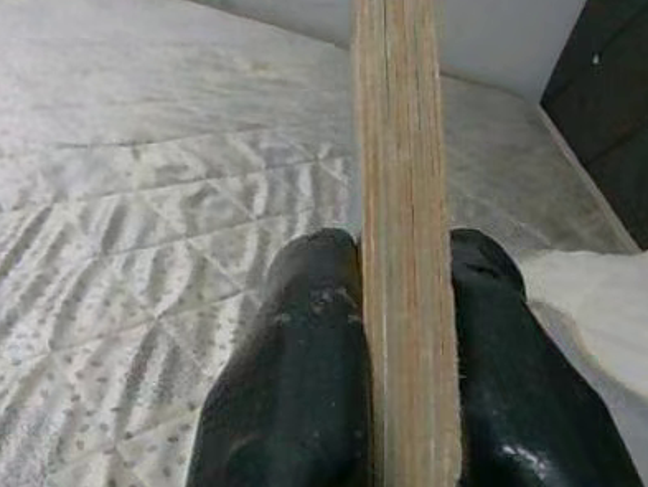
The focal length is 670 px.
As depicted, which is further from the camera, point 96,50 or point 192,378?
point 96,50

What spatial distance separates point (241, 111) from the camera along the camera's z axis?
0.988m

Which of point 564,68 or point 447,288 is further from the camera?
point 564,68

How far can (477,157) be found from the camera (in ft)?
3.592

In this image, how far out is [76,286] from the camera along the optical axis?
24.04 inches

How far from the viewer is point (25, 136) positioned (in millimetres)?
783

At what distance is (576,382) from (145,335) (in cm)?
55.4

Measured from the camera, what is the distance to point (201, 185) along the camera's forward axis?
0.799m

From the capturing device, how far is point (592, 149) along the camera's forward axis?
1.168m

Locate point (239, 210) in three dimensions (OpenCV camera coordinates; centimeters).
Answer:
(-9.7, -3.9, 78.3)

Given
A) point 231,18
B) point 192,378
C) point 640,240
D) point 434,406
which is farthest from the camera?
point 231,18

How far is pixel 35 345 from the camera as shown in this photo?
21.45 inches

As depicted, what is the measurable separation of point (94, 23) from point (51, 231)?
1.877 feet

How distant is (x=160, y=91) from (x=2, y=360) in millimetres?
542

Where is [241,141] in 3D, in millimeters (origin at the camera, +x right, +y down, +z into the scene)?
(-112, -140, 918)

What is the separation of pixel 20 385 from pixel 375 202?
51.0 cm

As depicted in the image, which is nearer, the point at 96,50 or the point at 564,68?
the point at 96,50

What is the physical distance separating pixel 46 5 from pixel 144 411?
845 mm

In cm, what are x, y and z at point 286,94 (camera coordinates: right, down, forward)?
(-6.1, -24.1, 108.4)

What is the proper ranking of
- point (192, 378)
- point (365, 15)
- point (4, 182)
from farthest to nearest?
point (4, 182)
point (192, 378)
point (365, 15)

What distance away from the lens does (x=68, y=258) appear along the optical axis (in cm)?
63.8

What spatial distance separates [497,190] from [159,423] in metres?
0.669

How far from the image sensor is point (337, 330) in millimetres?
69
